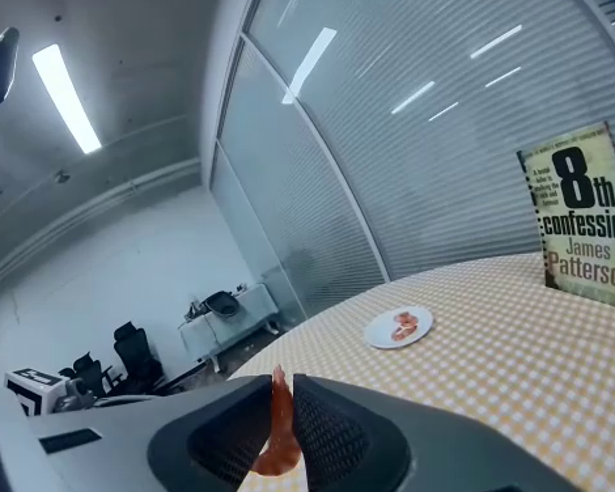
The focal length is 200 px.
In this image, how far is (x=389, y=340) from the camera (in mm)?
373

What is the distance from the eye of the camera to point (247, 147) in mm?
1493

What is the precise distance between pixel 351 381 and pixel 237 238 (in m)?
2.566

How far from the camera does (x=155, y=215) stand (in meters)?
2.466

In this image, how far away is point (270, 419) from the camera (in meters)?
0.079

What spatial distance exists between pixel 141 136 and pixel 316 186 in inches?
107.76

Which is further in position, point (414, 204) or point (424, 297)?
point (414, 204)

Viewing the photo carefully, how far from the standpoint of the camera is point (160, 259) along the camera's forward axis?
2351 millimetres

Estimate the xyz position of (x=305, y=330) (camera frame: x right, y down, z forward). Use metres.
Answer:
(-0.002, 0.282, 0.624)

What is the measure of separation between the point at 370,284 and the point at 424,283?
1.685 feet

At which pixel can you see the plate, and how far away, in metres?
[398,329], 0.395 metres

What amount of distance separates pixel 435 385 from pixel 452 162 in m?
0.658

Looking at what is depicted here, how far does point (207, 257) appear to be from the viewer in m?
2.654

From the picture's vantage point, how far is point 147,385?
1.422 metres

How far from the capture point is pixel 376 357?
0.346 m

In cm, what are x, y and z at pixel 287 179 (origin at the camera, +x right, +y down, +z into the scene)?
(-12.7, -43.8, 129.3)

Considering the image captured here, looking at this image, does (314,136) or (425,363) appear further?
(314,136)

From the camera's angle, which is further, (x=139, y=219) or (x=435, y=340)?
(x=139, y=219)
